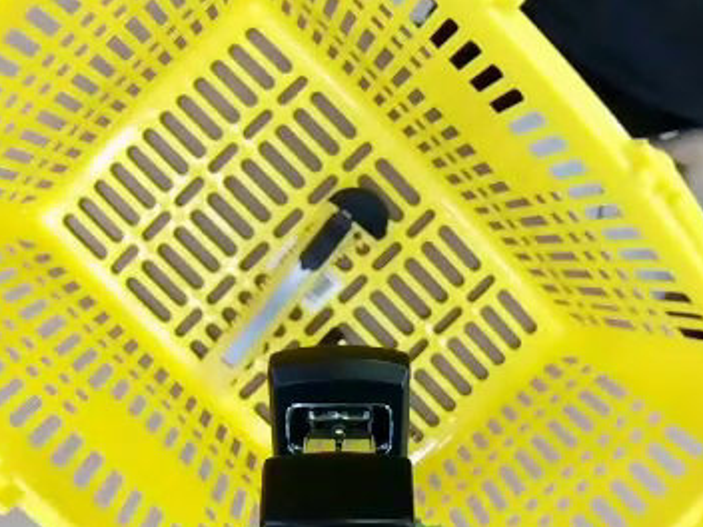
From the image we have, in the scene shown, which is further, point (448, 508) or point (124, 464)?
point (448, 508)

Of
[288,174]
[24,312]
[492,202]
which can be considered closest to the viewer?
[24,312]

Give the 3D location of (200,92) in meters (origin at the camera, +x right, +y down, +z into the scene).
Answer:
(-0.087, -0.101, 0.411)

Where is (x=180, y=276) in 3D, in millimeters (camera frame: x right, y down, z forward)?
(-99, 7, 415)

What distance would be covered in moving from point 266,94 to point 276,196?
60 millimetres

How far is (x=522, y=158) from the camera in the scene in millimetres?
308

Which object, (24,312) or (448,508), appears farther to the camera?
(448,508)

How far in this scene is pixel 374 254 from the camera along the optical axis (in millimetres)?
424

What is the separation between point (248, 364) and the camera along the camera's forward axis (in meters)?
0.422

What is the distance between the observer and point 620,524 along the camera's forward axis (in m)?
0.287

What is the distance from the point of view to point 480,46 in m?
0.261

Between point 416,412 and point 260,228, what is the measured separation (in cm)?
14.5

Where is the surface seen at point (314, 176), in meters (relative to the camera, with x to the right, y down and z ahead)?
(-0.021, -0.050, 0.418)

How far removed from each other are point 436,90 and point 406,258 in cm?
12.7

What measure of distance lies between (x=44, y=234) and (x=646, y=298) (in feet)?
1.074

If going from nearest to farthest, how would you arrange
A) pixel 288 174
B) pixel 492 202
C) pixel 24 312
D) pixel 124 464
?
1. pixel 124 464
2. pixel 24 312
3. pixel 492 202
4. pixel 288 174

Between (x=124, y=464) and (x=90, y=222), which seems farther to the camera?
(x=90, y=222)

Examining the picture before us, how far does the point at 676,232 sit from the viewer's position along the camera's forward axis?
0.252 meters

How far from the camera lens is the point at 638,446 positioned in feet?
1.035

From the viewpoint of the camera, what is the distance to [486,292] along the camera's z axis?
1.420 ft

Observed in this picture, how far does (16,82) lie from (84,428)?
0.501ft

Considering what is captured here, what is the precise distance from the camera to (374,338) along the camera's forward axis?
1.404 feet

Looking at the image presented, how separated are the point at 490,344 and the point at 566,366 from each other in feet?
0.165
